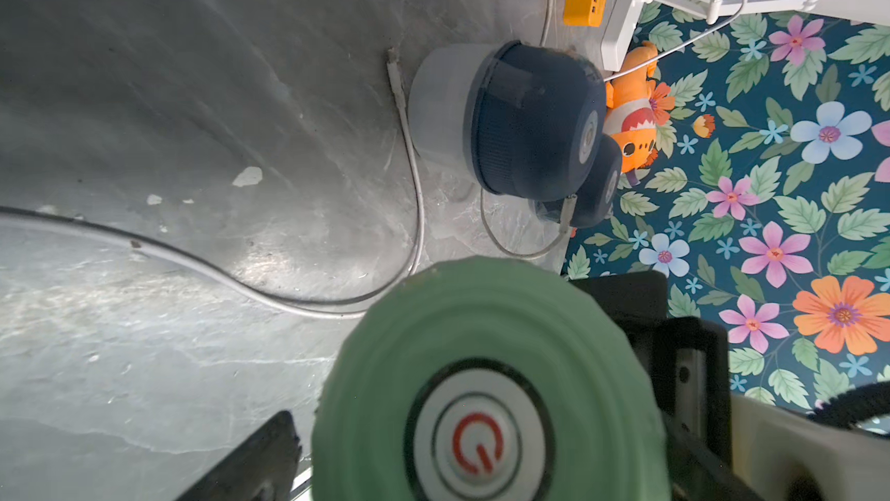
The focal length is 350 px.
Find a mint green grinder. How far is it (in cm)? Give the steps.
Location: (489, 428)
Endpoints: (321, 398), (654, 398)
Span in the image = 654 − 321 = 333 px
Real span ≈ 7.3 cm
Depth = focal length × real span / span in the image = 350 × 7.3 / 333 = 7.7 cm
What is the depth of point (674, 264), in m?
0.701
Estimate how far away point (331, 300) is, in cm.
22.6
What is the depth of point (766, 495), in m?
0.105
